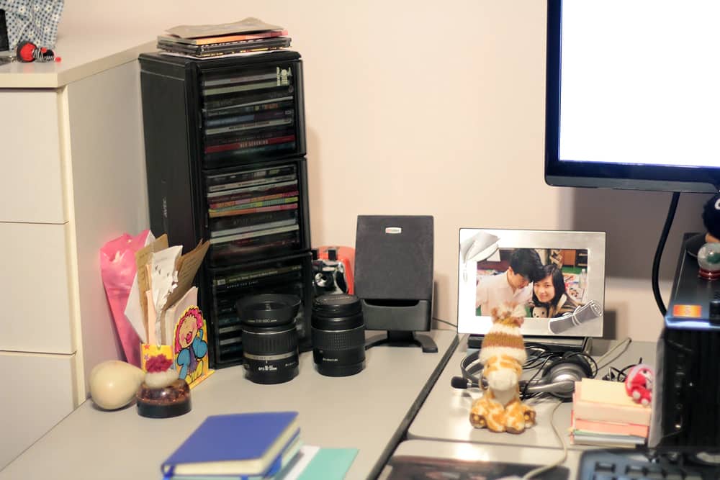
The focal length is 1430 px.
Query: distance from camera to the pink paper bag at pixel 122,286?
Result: Around 1996 mm.
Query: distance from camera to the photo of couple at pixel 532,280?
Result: Around 2067 mm.
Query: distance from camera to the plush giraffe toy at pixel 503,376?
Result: Around 1812 mm.
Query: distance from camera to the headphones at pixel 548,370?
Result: Around 1937 mm.
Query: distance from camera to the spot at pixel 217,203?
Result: Around 2021 mm.
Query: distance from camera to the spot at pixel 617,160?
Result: Around 1963 mm.
